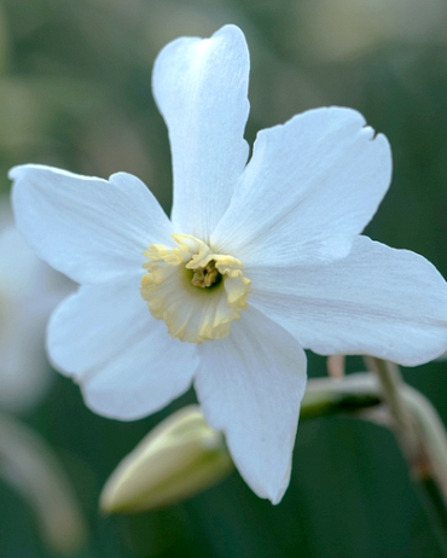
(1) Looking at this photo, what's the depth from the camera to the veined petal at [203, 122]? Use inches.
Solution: approximately 5.5 in
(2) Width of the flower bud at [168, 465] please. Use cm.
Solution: approximately 1.1 cm
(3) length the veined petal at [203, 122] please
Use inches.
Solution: approximately 0.9 in
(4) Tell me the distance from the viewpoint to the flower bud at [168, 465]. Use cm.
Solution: approximately 16.5 cm
